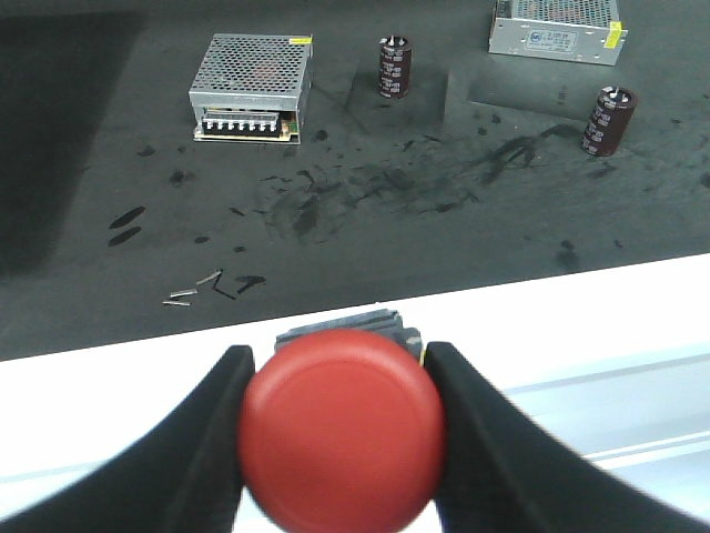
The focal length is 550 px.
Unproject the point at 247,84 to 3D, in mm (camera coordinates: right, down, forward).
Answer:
(-84, -140, 488)

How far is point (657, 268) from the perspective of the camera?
36.8cm

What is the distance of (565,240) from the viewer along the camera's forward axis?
410 millimetres

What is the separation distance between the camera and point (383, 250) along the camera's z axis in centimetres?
40.6

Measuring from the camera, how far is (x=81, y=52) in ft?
1.991

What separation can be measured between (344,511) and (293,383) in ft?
0.075

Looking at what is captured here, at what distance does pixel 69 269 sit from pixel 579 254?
0.369m

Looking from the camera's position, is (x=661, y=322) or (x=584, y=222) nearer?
(x=661, y=322)

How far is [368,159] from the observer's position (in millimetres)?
478

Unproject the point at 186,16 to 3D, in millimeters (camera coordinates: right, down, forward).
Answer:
(-188, -273, 664)

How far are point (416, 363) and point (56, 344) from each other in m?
0.323

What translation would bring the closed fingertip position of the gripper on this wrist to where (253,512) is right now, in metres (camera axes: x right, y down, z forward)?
(-0.051, 0.122, 0.191)

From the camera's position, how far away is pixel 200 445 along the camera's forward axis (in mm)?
78

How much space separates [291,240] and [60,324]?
165 millimetres

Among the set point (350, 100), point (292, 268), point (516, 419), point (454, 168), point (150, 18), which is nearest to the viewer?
point (516, 419)

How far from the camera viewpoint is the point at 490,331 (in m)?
0.335

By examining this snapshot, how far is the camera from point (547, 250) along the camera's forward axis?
1.327 ft

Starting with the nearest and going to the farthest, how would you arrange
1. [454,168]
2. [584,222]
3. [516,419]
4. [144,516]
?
1. [144,516]
2. [516,419]
3. [584,222]
4. [454,168]

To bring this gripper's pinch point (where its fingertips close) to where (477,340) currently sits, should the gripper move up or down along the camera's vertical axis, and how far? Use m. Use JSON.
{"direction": "down", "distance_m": 0.029}

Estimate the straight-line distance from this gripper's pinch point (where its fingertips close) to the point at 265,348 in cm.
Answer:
21.3

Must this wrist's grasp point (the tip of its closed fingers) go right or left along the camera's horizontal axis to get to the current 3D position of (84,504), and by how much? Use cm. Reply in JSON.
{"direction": "left", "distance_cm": 3.0}

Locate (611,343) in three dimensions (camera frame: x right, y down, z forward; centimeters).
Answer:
(16.3, 6.1, 33.6)

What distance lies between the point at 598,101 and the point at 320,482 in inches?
17.55

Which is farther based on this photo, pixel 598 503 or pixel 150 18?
pixel 150 18

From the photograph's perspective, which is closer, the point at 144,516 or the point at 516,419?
the point at 144,516

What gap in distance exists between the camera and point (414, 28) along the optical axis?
636 mm

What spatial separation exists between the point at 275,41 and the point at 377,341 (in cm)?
48.9
